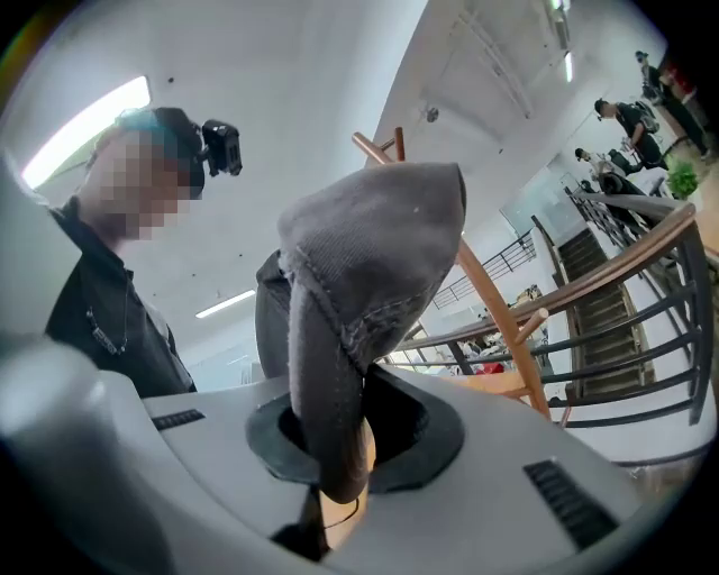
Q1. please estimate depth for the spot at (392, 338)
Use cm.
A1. It's roughly 9.4 cm from the lens.

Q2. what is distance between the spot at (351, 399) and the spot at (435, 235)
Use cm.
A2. They're about 9.6 cm apart.

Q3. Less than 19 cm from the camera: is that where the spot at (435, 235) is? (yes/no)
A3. yes

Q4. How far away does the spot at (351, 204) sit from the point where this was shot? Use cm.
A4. About 7.8 cm.

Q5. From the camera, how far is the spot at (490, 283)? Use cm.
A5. 24.3 cm from the camera.

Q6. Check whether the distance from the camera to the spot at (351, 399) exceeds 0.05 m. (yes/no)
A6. yes

